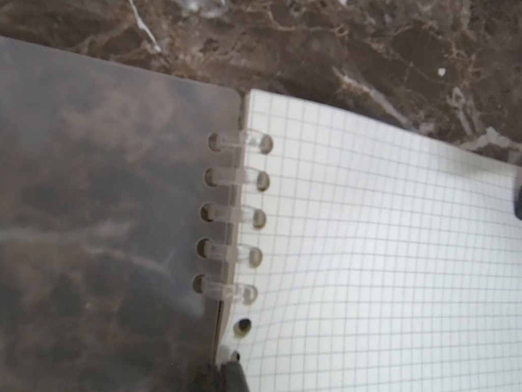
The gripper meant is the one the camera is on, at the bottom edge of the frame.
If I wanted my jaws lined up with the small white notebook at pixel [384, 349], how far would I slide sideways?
right 59 mm
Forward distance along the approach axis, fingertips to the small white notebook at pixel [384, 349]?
21 mm
